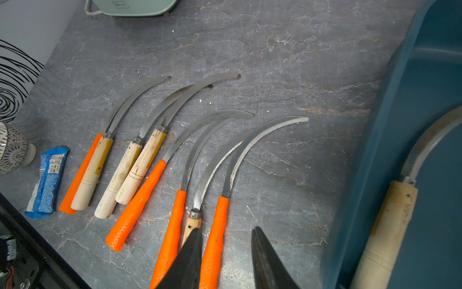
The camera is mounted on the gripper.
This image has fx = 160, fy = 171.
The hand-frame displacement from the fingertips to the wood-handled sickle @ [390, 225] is 16.4 cm right, 5.3 cm down and 5.0 cm forward.
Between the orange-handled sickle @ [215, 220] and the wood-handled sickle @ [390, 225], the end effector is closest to the orange-handled sickle.
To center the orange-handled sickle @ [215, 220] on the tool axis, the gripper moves 1.8 cm left and 10.4 cm down.
